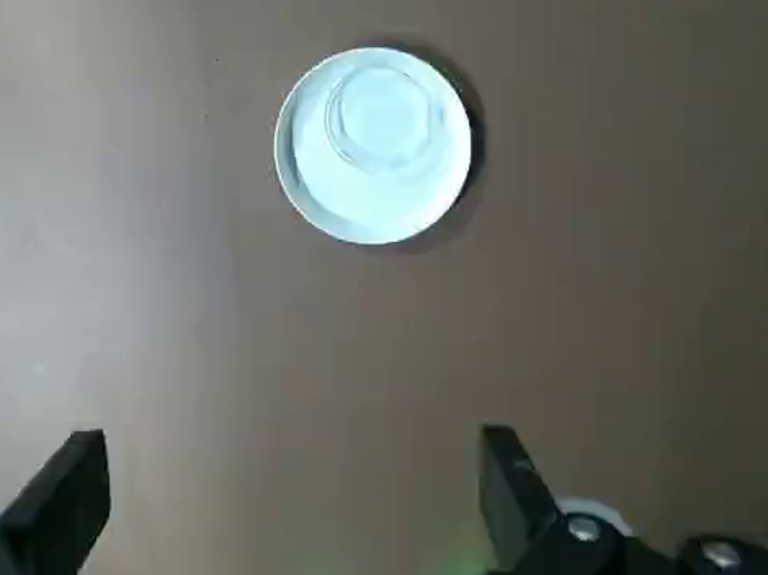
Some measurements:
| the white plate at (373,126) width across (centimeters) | 18.4 |
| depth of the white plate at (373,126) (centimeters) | 60.4 |
